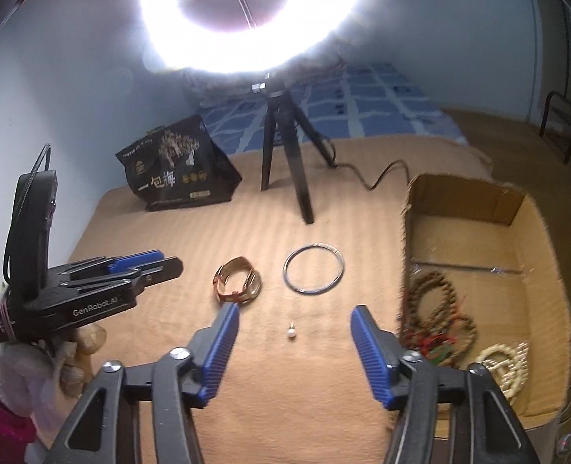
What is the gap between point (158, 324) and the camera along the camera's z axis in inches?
11.02

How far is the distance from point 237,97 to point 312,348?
108.2cm

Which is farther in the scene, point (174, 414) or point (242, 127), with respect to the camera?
point (242, 127)

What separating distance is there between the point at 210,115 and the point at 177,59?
0.775m

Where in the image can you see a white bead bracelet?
[506,362]

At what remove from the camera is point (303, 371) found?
7.98 inches

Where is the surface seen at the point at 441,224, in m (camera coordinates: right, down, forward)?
(0.195, -0.012, 0.259)

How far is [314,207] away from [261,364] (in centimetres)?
22.8

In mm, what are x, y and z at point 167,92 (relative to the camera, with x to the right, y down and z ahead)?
(-527, -629, 863)

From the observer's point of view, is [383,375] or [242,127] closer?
[383,375]

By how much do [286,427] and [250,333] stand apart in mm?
109

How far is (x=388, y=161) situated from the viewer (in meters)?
0.382

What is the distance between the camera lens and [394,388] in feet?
0.199

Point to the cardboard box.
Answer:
(542, 246)

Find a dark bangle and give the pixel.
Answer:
[314, 268]

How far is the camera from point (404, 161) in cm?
37.2

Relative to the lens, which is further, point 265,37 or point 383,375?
point 265,37

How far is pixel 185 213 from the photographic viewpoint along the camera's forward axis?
433 millimetres

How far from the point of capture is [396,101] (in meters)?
0.613

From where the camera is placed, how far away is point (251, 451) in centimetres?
15.6
